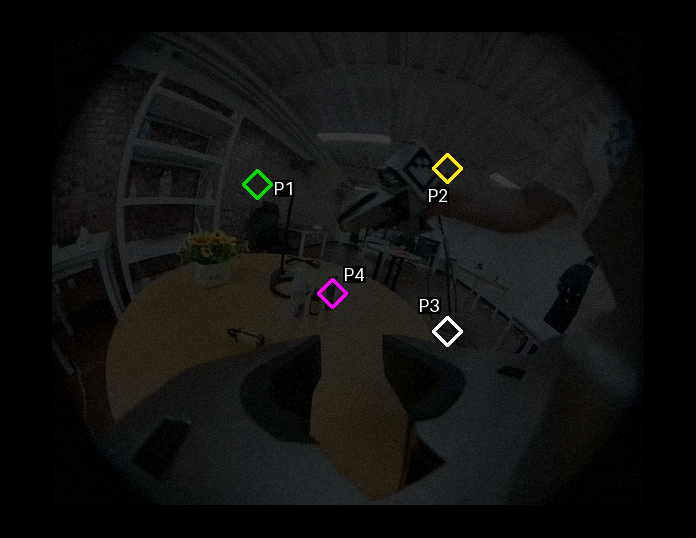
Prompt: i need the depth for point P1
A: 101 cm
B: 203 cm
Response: B

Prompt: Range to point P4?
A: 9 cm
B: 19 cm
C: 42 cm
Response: C

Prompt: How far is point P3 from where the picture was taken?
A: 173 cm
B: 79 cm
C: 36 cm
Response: A

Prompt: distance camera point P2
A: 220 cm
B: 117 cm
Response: A

